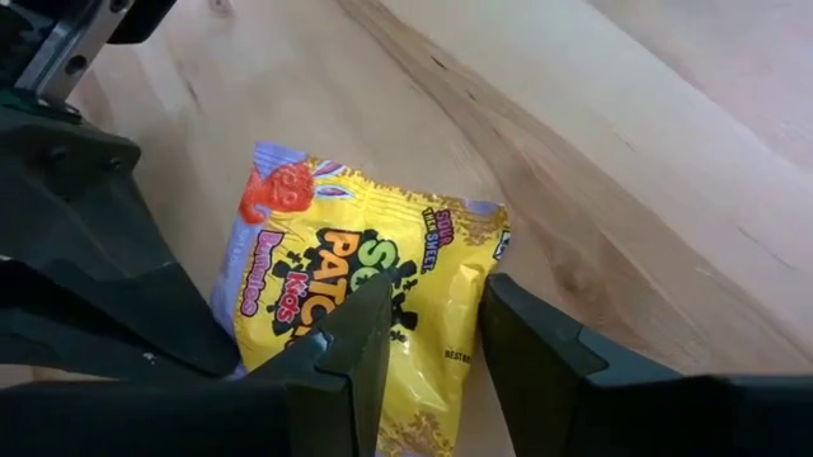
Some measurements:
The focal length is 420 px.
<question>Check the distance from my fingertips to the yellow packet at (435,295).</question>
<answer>0.5 cm.</answer>
